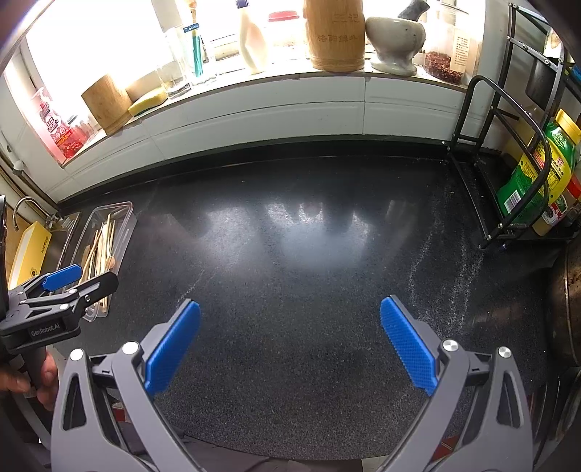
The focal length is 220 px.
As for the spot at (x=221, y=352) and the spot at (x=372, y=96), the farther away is the spot at (x=372, y=96).
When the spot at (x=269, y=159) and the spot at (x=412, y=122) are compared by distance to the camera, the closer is the spot at (x=412, y=122).
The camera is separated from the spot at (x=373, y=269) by 29.9 cm.
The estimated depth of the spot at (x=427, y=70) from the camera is 26.5 cm.
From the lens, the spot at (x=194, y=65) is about 29.1 cm away.
